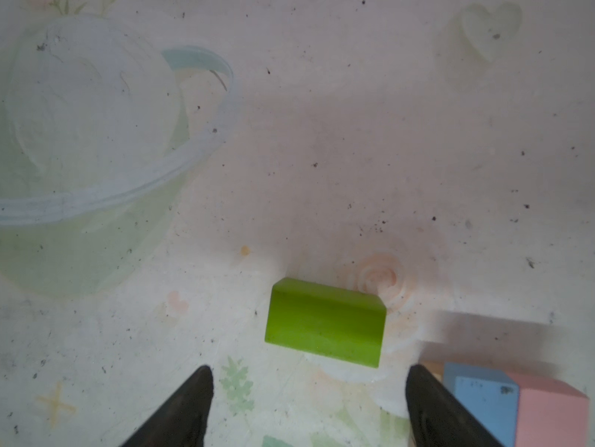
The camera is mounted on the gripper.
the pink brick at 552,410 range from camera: 11 centimeters
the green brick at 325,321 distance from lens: 13 centimeters
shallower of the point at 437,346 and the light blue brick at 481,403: the light blue brick at 481,403
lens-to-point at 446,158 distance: 15 centimeters
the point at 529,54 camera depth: 14 centimeters
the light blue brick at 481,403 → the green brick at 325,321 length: 8 centimeters
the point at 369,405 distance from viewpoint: 15 centimeters
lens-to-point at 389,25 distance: 16 centimeters
